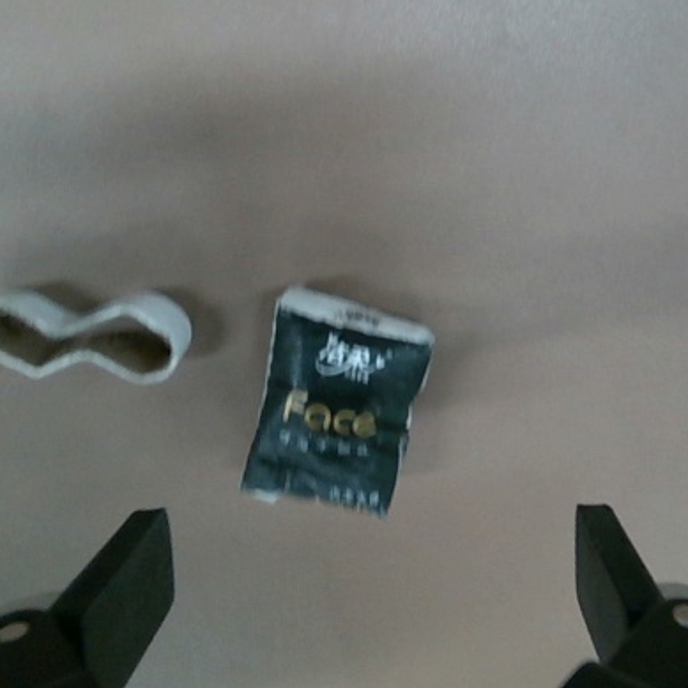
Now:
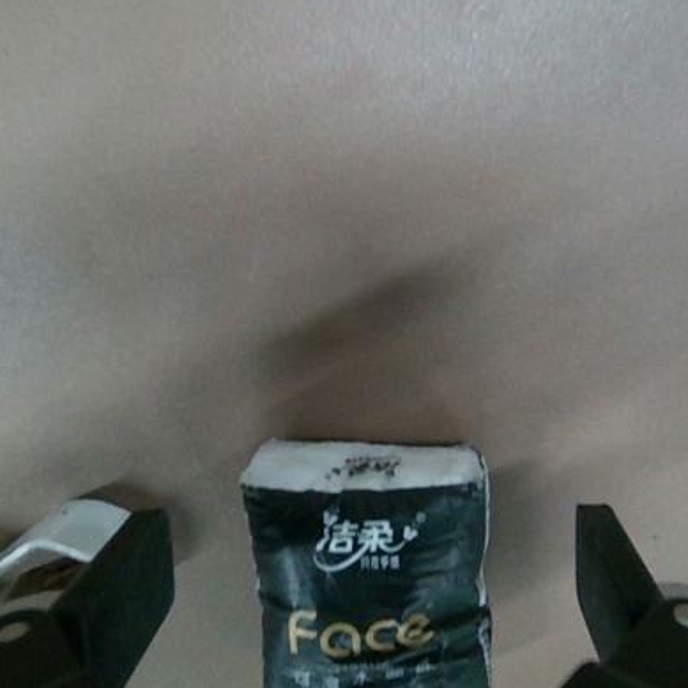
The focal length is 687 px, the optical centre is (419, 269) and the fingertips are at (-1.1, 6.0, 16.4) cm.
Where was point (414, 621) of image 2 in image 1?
[366, 419]
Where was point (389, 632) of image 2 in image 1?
[349, 422]
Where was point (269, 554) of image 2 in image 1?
[285, 353]
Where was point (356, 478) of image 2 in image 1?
[353, 321]
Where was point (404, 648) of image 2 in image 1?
[354, 435]
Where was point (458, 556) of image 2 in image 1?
[404, 387]
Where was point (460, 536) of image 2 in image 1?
[409, 375]
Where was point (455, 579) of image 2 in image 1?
[398, 400]
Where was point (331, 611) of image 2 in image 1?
[317, 398]
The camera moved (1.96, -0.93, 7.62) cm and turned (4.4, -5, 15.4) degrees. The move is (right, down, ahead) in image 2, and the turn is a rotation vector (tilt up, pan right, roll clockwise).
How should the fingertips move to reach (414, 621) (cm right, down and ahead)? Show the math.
Same point in image 1: (366, 419)
Lens distortion: small
With the camera's turn undone = (366, 419) rotated by (-4.4, 5, -15.4) degrees = (475, 476)
Parallax in y = 476 - 621 = -145 px
Pixels from centre = 476 - 269 = 207 px
Depth = (focal length * move down - pixels from centre * move ahead) / parallax = (687 * (-0.93) - 207 * 7.62) / (-145) = (-638.91 - 1577.34) / (-145) = -2216.25 / (-145) = 15.3 cm
Right of the camera = (x - centre x) * depth / focal length = (414 - 419) * 15.3 / 687 = -0.1 cm
Down from the camera = (y - centre y) * depth / focal length = (621 - 269) * 15.3 / 687 = 7.8 cm
Offset = (right, down, depth) - fingertips = (-0.1, 7.8, 15.3) - (-1.1, 6.0, 16.4) = (1.0, 1.8, -1.1) cm
If I closed now, would that point be between the fingertips? maybe
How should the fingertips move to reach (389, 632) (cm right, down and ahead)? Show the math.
Same point in image 1: (349, 422)
Lens distortion: small
With the camera's turn undone = (349, 422) rotated by (-4.4, 5, -15.4) degrees = (459, 483)
Parallax in y = 483 - 632 = -149 px
Pixels from centre = 483 - 269 = 214 px
Depth = (focal length * move down - pixels from centre * move ahead) / parallax = (687 * (-0.93) - 214 * 7.62) / (-149) = (-638.91 - 1630.68) / (-149) = -2269.59 / (-149) = 15.2 cm
Right of the camera = (x - centre x) * depth / focal length = (389 - 419) * 15.2 / 687 = -0.7 cm
Down from the camera = (y - centre y) * depth / focal length = (632 - 269) * 15.2 / 687 = 8.0 cm
Offset = (right, down, depth) - fingertips = (-0.7, 8.0, 15.2) - (-1.1, 6.0, 16.4) = (0.4, 2.0, -1.2) cm
If I closed now, would that point be between the fingertips? no
